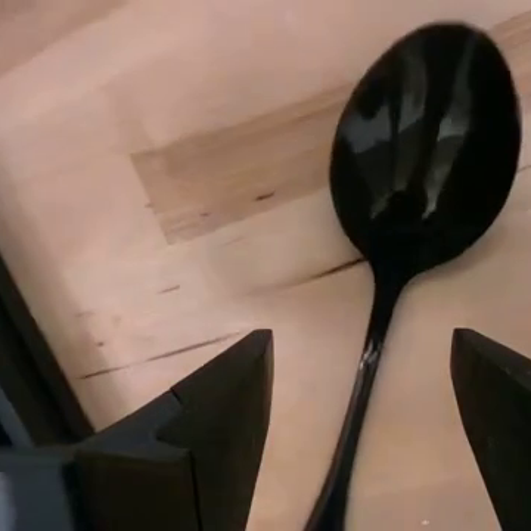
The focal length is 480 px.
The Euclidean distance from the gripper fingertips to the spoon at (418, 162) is 4 cm.
